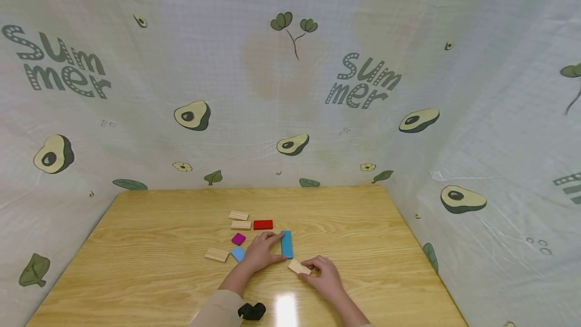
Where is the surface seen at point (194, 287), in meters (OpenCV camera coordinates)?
(-0.239, 0.345, 0.521)

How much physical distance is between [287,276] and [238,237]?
18.6 centimetres

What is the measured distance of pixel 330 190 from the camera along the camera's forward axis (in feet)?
2.725

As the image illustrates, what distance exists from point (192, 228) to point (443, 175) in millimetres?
739

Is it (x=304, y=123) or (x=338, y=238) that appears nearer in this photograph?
(x=304, y=123)

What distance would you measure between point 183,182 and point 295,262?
19.11 inches

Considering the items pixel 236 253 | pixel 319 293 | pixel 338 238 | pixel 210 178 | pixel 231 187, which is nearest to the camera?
pixel 319 293

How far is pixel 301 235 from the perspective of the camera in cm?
65.5

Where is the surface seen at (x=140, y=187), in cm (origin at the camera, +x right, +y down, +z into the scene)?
(-53.8, 9.5, 74.6)

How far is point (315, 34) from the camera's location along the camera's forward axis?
1.275ft

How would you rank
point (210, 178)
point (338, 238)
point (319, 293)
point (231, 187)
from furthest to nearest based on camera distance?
point (231, 187)
point (210, 178)
point (338, 238)
point (319, 293)

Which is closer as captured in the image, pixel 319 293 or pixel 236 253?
pixel 319 293

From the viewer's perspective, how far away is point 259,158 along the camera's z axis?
66.0cm

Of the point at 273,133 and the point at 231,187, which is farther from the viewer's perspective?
the point at 231,187

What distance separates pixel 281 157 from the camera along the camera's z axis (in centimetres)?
66.5

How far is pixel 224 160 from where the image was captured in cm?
65.7

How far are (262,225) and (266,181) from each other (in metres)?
0.180

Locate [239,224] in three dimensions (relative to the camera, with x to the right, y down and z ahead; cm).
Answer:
(-16.1, 21.6, 66.1)

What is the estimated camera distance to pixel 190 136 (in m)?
0.558

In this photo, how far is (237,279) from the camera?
0.453 m

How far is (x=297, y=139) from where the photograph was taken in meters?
0.598

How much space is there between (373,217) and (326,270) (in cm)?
30.7

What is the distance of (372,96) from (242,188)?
56.3 cm
